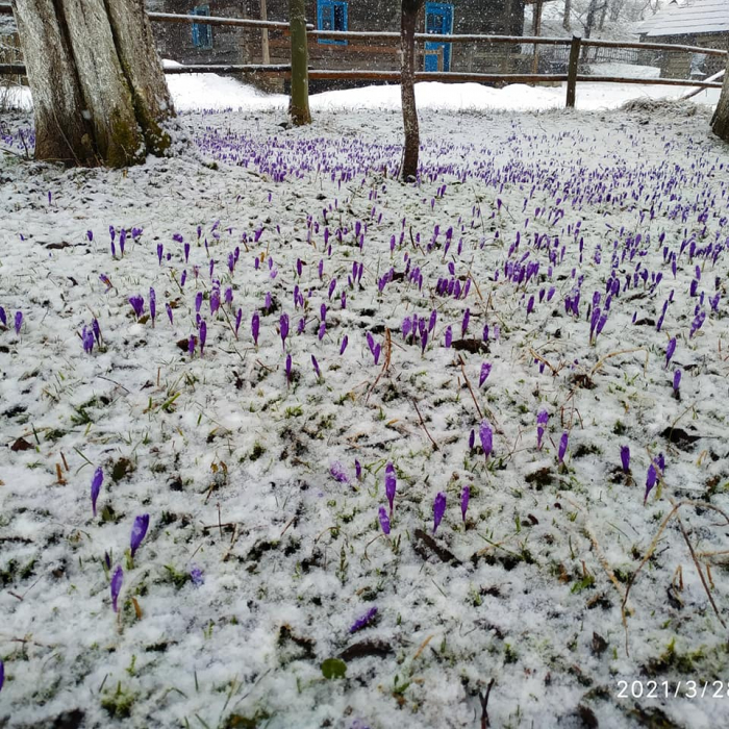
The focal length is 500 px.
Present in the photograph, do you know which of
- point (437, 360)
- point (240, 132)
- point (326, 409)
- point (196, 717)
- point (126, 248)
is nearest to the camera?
point (196, 717)

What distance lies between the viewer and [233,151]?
818 cm

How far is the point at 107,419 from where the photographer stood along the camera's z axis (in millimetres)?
2168

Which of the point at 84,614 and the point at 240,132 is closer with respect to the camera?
the point at 84,614

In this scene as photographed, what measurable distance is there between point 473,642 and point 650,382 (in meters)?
1.78

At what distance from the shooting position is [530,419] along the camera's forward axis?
7.57 feet

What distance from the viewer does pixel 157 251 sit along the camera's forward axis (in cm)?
367

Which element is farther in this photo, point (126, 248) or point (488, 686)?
point (126, 248)

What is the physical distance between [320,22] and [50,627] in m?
28.6

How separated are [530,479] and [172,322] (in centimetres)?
213

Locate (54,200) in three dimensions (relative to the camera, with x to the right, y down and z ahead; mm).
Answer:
(-2952, -1563, 4789)

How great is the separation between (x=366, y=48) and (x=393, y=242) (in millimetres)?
24507

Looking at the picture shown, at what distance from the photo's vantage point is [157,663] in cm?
130

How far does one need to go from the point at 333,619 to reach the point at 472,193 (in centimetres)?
592

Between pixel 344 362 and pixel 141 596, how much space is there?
4.89 ft

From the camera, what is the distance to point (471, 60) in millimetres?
28562

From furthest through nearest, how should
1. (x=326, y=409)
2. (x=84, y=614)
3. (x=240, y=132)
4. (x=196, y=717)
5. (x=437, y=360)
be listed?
(x=240, y=132) → (x=437, y=360) → (x=326, y=409) → (x=84, y=614) → (x=196, y=717)

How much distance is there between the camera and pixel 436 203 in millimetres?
5859

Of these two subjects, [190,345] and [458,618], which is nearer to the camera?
[458,618]

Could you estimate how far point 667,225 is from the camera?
554 centimetres

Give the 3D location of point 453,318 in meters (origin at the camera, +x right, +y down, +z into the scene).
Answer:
(0.57, -0.30, 3.23)

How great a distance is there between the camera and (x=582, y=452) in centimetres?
211

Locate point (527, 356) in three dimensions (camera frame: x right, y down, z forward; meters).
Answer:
(0.91, -0.04, 2.80)
